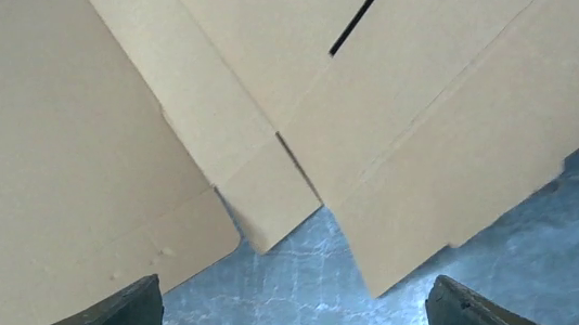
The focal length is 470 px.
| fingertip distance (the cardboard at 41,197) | 21.7 cm |
